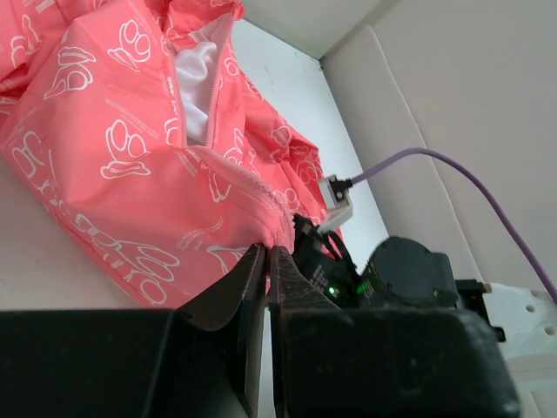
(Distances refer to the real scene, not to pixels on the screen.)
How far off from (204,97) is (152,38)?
0.317 feet

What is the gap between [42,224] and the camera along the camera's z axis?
0.942ft

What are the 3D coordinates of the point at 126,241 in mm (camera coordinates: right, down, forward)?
(-90, 16, 198)

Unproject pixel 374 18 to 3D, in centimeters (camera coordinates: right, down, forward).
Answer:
(23.9, -49.8, 86.1)

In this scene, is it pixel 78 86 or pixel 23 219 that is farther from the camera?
pixel 23 219

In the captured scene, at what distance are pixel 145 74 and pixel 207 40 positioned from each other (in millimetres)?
198

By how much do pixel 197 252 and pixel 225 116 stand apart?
30.9 centimetres

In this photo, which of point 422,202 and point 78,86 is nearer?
point 78,86

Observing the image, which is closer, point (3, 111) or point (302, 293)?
point (302, 293)

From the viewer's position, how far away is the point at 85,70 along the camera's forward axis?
26.5cm

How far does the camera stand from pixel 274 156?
1.771 ft

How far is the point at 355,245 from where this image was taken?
690 mm

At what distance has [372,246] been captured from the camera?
29.37 inches

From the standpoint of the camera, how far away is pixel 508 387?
0.097ft

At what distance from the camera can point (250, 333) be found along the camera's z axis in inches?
3.35

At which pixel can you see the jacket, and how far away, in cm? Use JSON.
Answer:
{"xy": [113, 148], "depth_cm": 24.1}

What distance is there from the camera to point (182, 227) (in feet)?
0.566

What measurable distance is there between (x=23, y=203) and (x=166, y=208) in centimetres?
18.5
